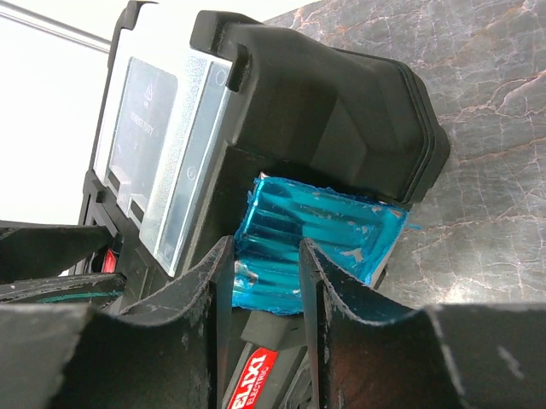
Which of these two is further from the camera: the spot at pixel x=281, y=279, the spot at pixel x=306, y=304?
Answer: the spot at pixel x=281, y=279
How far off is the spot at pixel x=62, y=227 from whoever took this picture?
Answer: about 22.2 cm
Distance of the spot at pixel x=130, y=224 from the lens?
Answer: about 19.6 cm
